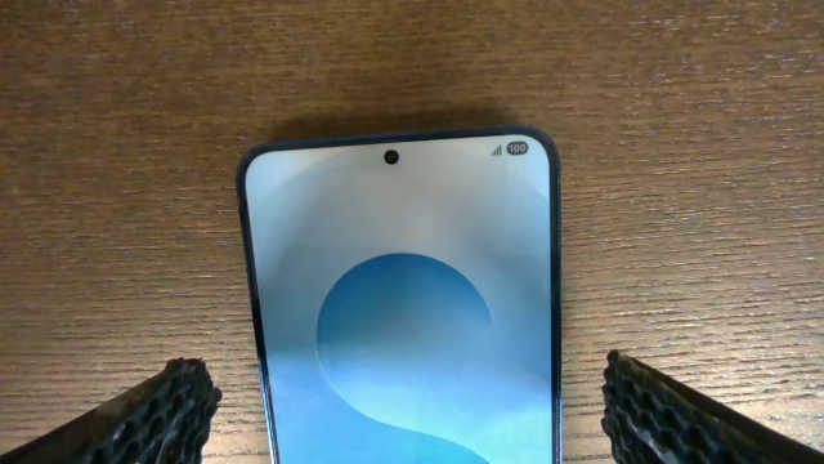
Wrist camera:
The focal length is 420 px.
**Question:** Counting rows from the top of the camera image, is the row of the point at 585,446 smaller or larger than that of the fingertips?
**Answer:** The row number is larger for the point at 585,446.

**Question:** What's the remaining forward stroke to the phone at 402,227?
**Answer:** About 2.0cm, forward only.

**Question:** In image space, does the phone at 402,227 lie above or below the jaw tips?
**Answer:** The phone at 402,227 appears above the jaw tips in the picture.

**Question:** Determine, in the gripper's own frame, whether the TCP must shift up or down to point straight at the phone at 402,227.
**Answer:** It's up.

